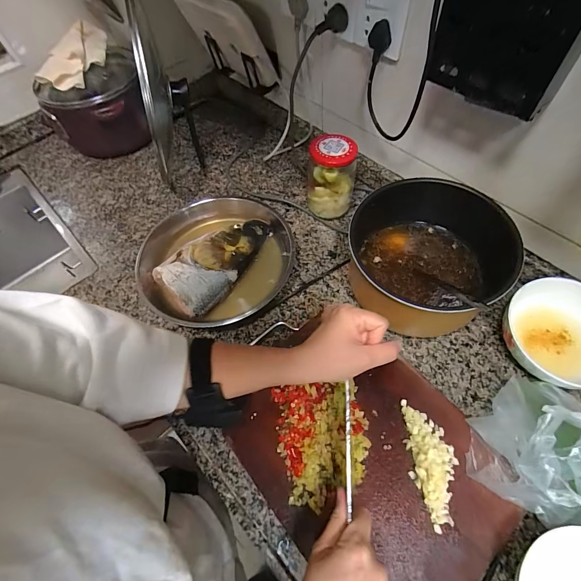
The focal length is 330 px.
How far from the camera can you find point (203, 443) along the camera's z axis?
47.3 centimetres

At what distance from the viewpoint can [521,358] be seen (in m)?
0.45

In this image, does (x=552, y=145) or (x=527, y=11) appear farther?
(x=552, y=145)

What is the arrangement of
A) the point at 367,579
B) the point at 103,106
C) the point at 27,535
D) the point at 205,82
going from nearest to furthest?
the point at 27,535
the point at 367,579
the point at 103,106
the point at 205,82

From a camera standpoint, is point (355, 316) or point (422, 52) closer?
point (355, 316)

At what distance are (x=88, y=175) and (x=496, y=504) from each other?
100.5 cm

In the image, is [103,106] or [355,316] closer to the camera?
[355,316]

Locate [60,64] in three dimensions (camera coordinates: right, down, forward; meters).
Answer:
(-0.480, -0.472, 0.707)

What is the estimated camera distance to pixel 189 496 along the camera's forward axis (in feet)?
1.47

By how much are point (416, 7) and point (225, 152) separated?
0.50m

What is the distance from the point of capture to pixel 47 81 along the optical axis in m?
0.72

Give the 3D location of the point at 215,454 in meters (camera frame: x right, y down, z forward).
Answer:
(-0.106, 0.234, 0.465)

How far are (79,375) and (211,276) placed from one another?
0.30m

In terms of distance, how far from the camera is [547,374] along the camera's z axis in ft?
1.38

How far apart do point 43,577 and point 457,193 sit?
0.61m

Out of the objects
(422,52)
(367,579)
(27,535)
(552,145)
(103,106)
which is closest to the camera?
(27,535)

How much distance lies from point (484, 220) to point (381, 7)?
344 millimetres

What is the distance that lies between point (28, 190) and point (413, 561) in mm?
1052

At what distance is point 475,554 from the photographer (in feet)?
1.18

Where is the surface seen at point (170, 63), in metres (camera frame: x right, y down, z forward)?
(-0.312, -0.594, 0.872)

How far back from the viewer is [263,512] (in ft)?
1.39

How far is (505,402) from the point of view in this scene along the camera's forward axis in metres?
0.40

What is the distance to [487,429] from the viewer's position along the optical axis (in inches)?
15.70
